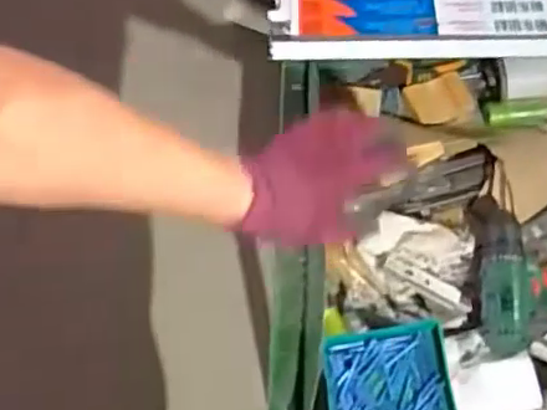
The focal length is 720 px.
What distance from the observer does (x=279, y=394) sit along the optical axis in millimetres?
782

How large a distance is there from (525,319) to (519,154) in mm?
242

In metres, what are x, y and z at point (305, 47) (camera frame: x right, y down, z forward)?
(0.037, -0.185, 0.838)

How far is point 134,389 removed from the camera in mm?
1458

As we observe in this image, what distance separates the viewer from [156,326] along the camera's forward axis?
1.497 m

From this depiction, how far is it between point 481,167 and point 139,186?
0.501 metres

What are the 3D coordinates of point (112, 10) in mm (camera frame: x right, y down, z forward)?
(-459, -560, 2094)

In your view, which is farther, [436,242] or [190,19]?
[190,19]

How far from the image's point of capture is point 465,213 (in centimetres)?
85.4

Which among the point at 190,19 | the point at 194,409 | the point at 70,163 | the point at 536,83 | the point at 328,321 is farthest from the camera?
the point at 190,19

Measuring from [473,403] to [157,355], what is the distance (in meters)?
0.876

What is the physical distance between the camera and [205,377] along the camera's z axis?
1.480 meters

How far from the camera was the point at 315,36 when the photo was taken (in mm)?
806

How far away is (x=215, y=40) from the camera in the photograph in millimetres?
1916

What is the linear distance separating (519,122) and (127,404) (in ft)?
3.082

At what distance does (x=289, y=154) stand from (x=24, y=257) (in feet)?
3.305

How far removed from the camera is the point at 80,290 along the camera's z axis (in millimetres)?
1501

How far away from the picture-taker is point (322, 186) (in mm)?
633

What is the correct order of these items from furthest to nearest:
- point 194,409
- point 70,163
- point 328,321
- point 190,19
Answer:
1. point 190,19
2. point 194,409
3. point 328,321
4. point 70,163

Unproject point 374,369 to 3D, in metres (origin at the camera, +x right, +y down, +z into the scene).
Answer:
(0.104, 0.168, 0.740)

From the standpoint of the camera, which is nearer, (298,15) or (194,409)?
(298,15)

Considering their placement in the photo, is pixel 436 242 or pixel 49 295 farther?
pixel 49 295

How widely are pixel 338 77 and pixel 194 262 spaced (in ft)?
2.252
